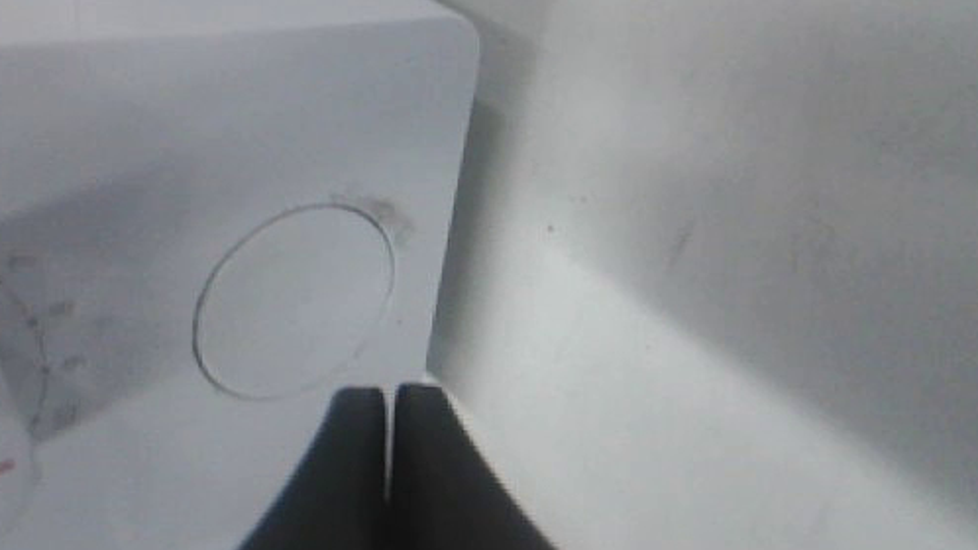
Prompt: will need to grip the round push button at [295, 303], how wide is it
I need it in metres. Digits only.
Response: 0.035

